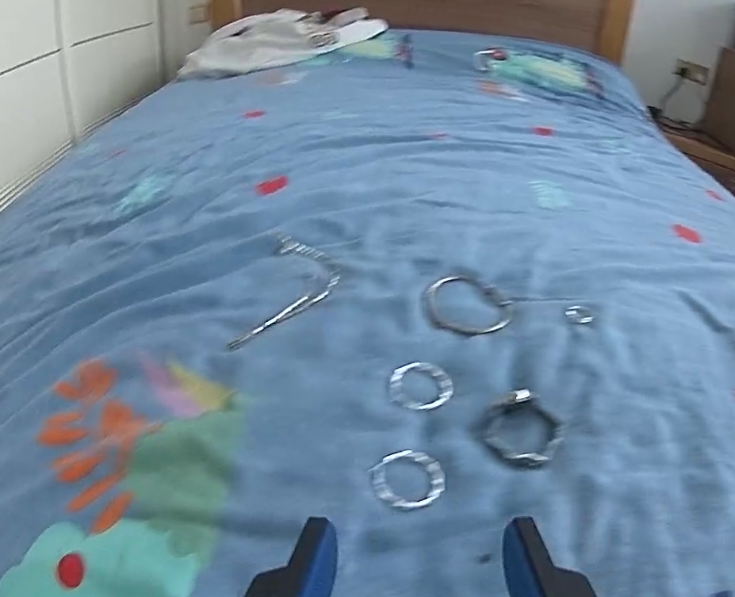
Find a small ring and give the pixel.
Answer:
(578, 314)

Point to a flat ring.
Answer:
[407,481]

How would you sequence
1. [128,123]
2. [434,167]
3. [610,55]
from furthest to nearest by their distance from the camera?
[610,55] → [128,123] → [434,167]

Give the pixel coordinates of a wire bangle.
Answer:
(465,307)

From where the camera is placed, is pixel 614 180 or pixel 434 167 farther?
pixel 614 180

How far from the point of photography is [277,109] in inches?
35.53

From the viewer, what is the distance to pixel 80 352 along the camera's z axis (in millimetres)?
353

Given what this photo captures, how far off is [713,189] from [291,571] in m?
1.037

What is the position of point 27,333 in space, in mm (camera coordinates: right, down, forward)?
(-325, 13, 383)

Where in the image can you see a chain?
(332, 282)

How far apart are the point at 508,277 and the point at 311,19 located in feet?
4.318

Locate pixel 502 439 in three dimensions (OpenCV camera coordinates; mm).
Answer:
(86, 88, 292)

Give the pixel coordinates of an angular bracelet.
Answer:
(520,430)

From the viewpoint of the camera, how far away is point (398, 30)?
4.658 ft

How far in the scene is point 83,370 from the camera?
0.338 metres

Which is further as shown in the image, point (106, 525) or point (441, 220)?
point (441, 220)

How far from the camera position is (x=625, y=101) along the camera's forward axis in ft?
4.086

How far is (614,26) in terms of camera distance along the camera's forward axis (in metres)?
1.479

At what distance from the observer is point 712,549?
0.215 m

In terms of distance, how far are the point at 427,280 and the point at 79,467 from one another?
0.311 m

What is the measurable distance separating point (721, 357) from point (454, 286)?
255 millimetres

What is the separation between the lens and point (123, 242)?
48.4 centimetres
